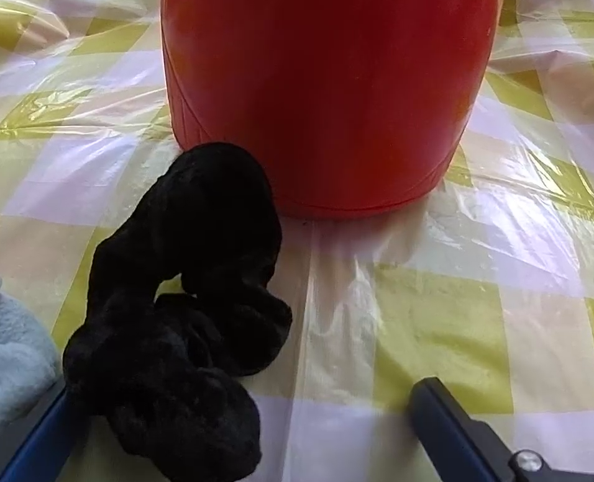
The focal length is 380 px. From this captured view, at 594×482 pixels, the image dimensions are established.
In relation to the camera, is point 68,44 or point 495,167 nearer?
point 495,167

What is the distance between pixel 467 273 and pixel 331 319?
0.203 ft

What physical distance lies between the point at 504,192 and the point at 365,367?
4.97 inches

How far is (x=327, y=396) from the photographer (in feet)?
0.353

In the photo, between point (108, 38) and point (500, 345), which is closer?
point (500, 345)

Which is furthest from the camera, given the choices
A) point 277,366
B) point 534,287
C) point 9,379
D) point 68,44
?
point 68,44

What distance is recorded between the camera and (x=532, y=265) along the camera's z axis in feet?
0.495

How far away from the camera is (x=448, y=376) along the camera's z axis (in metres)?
0.116

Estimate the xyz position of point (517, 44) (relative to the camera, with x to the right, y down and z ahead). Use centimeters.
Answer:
(20.7, -18.2, 27.5)

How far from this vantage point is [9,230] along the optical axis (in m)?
0.126

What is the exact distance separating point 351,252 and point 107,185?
0.338 feet

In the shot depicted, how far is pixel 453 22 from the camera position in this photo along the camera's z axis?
3.60 inches

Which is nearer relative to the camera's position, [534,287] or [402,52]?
[402,52]

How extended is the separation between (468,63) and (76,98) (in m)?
0.201

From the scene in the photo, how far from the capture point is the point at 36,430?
6.7cm

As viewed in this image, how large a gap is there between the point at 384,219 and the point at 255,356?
8.0cm

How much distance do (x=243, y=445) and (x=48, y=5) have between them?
371 millimetres

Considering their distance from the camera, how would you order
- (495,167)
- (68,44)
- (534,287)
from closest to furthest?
(534,287) → (495,167) → (68,44)

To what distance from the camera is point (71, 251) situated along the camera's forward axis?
124 millimetres

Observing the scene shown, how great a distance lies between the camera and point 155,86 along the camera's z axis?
198 mm

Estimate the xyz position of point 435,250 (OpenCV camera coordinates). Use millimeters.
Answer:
(56, 3, 148)

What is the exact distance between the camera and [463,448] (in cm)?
7.6

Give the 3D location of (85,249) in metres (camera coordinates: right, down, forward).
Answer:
(-0.078, 0.002, 0.126)
